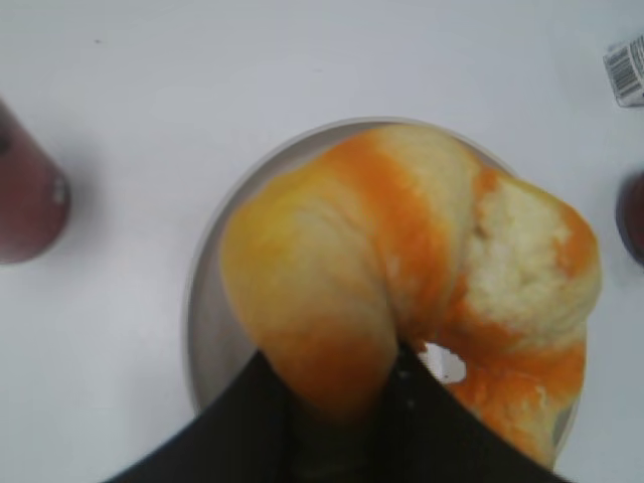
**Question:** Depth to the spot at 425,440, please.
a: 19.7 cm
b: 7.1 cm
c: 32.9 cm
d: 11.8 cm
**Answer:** b: 7.1 cm

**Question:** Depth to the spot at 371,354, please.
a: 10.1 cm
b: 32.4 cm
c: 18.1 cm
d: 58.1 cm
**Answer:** a: 10.1 cm

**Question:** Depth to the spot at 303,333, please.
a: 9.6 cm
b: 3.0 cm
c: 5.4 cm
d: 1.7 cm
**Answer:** a: 9.6 cm

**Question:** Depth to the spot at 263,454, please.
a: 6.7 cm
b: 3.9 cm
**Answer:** a: 6.7 cm

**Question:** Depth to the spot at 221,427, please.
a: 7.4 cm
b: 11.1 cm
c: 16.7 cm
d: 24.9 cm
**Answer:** a: 7.4 cm

